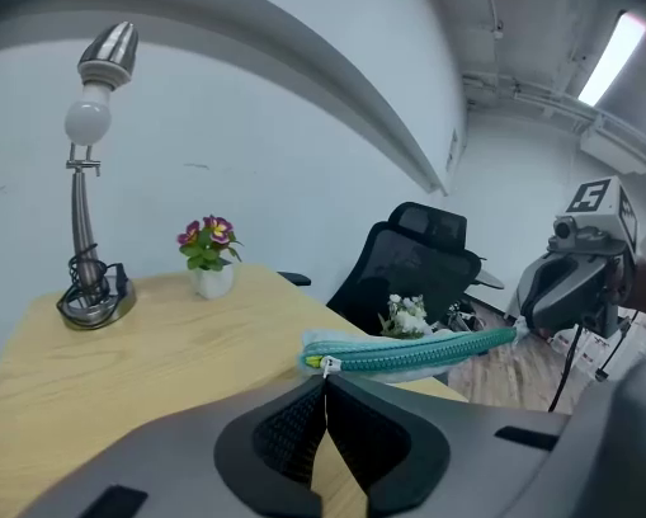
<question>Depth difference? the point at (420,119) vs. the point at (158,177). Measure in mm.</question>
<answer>767 millimetres</answer>
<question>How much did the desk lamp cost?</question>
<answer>The photo can't tell me that.</answer>
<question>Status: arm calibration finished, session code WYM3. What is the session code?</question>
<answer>The session code is WYM3.</answer>
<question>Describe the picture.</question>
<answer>A gripper holds a teal zippered pouch near a light wooden table with a lamp and a small potted plant, with a black office chair and another robot gripper beyond.</answer>
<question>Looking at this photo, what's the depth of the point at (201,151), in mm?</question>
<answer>496 millimetres</answer>
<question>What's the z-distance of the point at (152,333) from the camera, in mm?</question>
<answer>221 millimetres</answer>
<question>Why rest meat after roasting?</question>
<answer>Resting helps the meat keep its juices when it is cut.</answer>
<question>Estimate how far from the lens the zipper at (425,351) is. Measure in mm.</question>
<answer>117 millimetres</answer>
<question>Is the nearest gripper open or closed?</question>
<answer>Closed, or nearly so.</answer>
